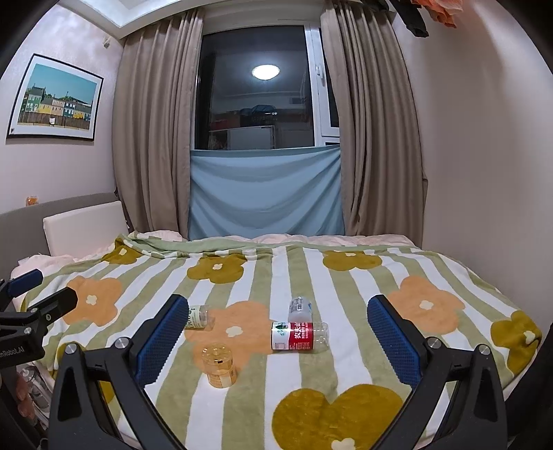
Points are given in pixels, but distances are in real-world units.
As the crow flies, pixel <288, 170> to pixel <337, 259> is 76.1 cm.
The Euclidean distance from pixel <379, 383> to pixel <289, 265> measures 58.1 cm.
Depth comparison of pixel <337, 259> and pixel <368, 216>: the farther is pixel <368, 216>.
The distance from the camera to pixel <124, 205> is 117.2 cm.
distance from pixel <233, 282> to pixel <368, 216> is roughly 93.5 cm
